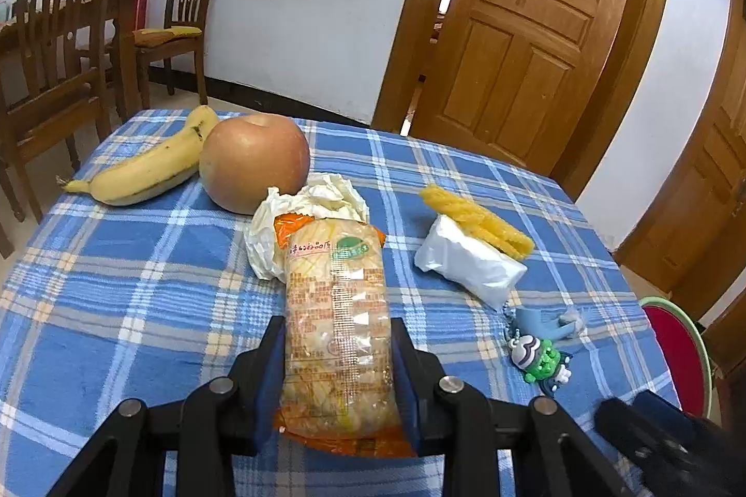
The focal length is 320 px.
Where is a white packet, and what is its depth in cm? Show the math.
Position in the image: (489, 273)
Endpoints: (457, 282), (483, 241)
Span in pixels = sqrt((483 - 457)^2 + (282 - 241)^2) = 49 px
Physical span: about 3.0 cm
Distance = focal length * physical span / span in pixels = 320 * 3.0 / 49 = 19.6 cm
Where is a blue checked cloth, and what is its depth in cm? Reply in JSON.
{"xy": [144, 302], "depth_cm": 14.4}
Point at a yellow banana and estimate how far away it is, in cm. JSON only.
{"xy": [144, 176], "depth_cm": 17.9}
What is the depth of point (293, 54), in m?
1.296
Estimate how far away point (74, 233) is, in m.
0.161
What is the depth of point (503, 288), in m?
0.182
